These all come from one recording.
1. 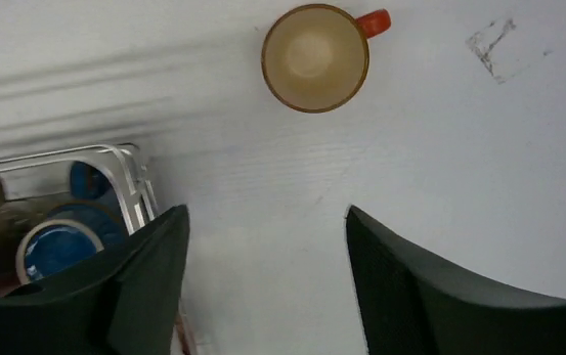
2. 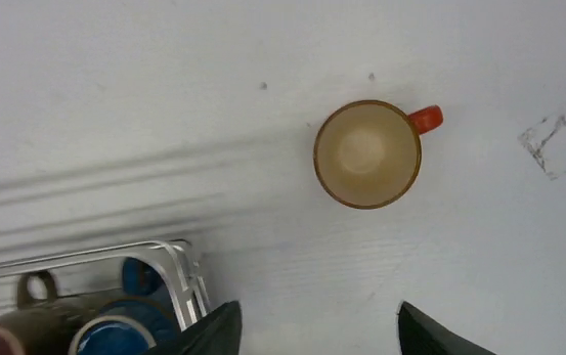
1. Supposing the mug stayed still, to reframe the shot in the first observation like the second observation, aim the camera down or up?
Up
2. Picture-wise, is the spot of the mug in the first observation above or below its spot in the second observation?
Above
